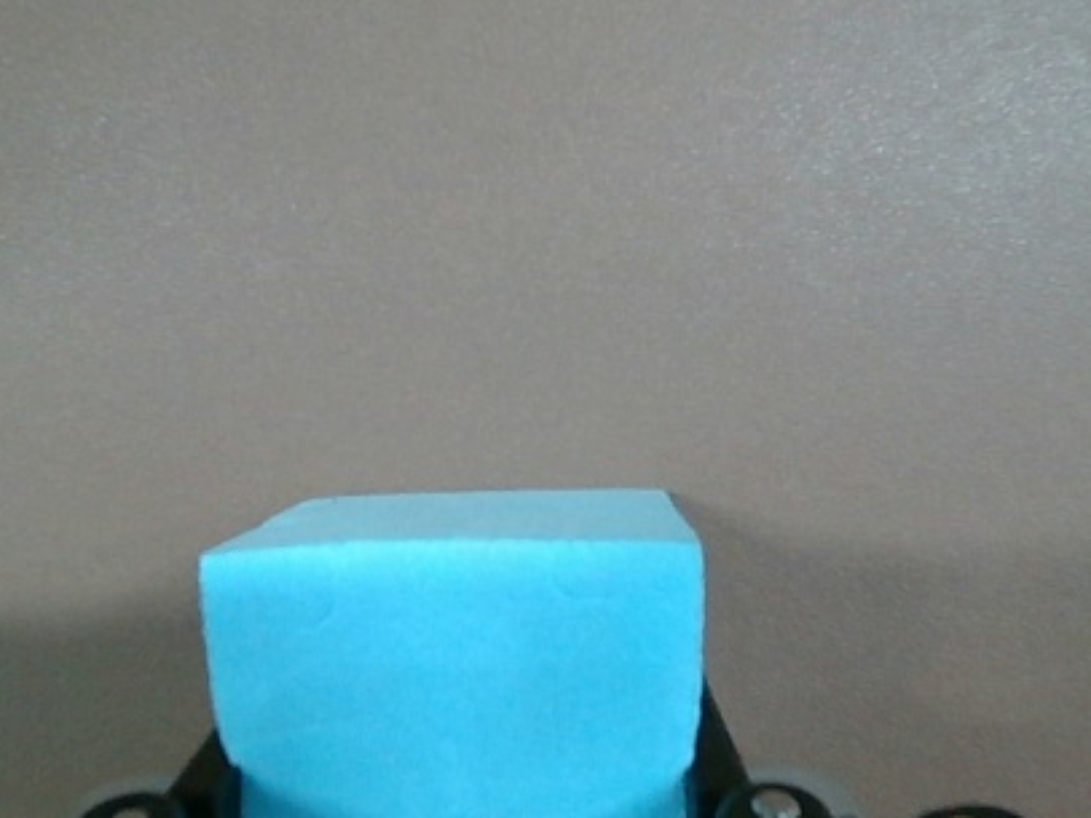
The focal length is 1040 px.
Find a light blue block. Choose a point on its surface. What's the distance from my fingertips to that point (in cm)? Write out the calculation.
Where the fingertips would meet: pixel (479, 706), depth ≈ 16.4 cm
Light blue block: pixel (454, 679), depth ≈ 12.1 cm
Forward = object depth − fingertip depth = 12.1 − 16.4 = -4.3 cm
Right of the fingertips ≈ 0.0 cm
Down from the fingertips ≈ -1.9 cm
Distance = √(forward² + right² + down²) = √((-4.3)² + 0.0² + (-1.9)²) = 4.7 cm
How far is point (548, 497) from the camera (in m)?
0.17
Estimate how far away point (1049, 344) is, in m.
0.18
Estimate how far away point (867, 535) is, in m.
0.18
